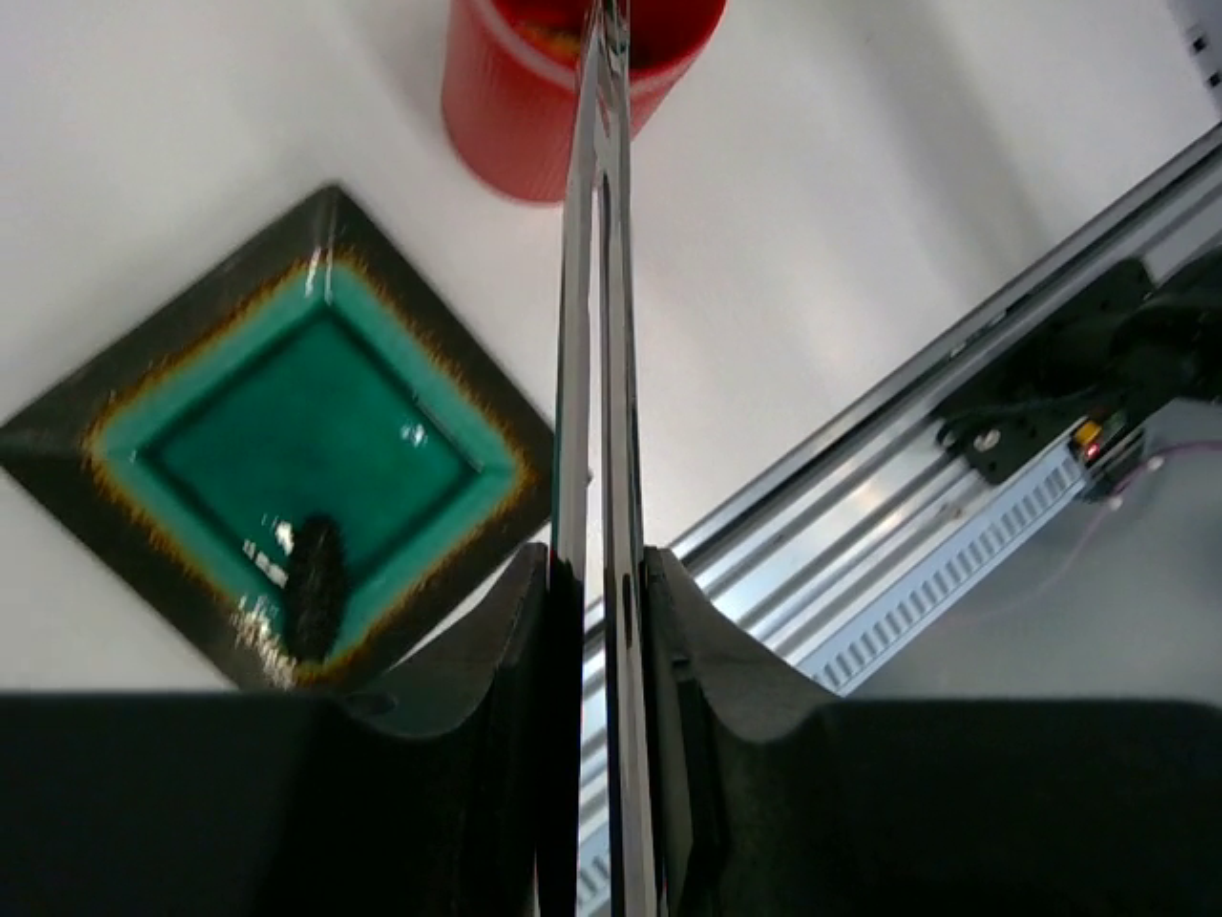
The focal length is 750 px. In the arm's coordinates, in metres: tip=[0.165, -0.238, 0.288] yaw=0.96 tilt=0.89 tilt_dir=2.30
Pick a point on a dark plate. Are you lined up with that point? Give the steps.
Dark plate: at (308, 383)
Spot straight below the gripper: (474, 495)
Offset right in the image ~ -0.085 m
Offset up in the image ~ 0.059 m
Image right, in the arm's axes = (cos(yaw), sin(yaw)) = (cos(0.96), sin(0.96)) = (0.574, 0.819)
Image up, in the arm's axes = (-sin(yaw), cos(yaw)) = (-0.819, 0.574)
Move = offset right * image right + offset up * image up = -0.085 * (0.574, 0.819) + 0.059 * (-0.819, 0.574) = (-0.097, -0.036) m
New position = tip + move = (0.165, -0.238) + (-0.097, -0.036) = (0.068, -0.274) m
Length of the move = sqrt((-0.097)**2 + (-0.036)**2) = 0.103 m
Lined up (within 0.02 m)? 0.103 >= 0.02, so no
